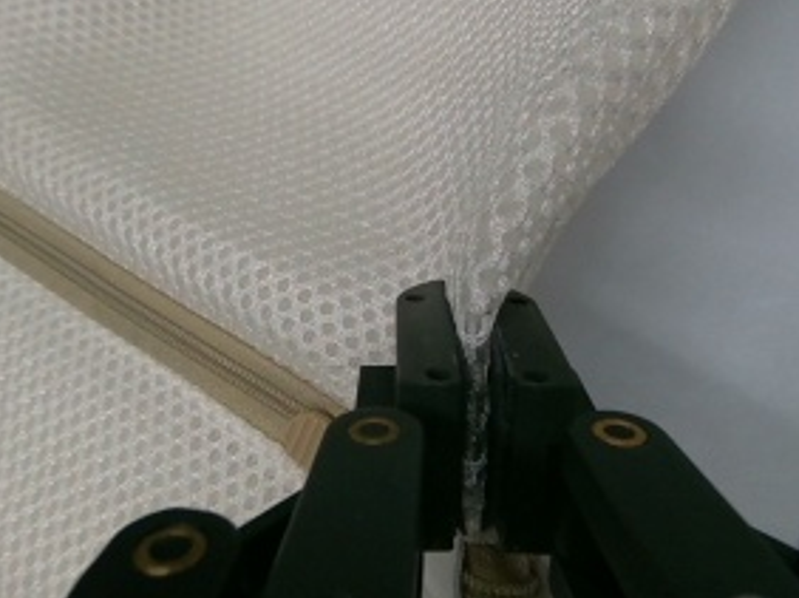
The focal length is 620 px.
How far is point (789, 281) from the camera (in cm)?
14.5
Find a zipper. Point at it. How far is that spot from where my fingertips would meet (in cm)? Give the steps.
Where the fingertips would meet: at (455, 347), depth ≈ 11.2 cm
Zipper: at (239, 375), depth ≈ 15.8 cm
Ahead = object depth − fingertip depth = 15.8 − 11.2 = 4.6 cm
Right of the fingertips ≈ -5.2 cm
Down from the fingertips ≈ 1.0 cm
Total distance = √(ahead² + right² + down²) = √(4.6² + (-5.2)² + 1.0²) = 7.0 cm
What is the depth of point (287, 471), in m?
0.139
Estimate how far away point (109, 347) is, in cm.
17.3
